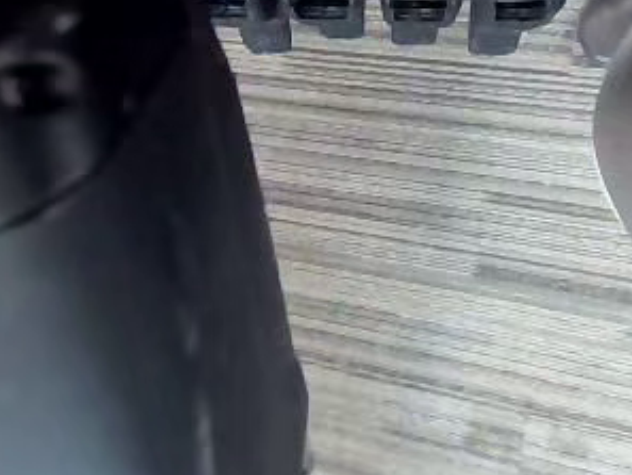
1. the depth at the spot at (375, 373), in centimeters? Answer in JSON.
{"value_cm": 66.2}
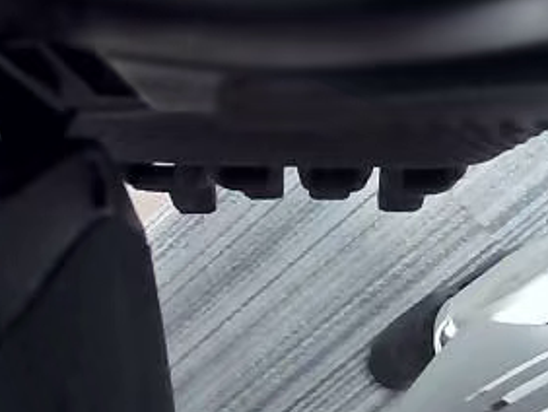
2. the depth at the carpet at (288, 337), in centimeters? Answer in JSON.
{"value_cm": 60.2}
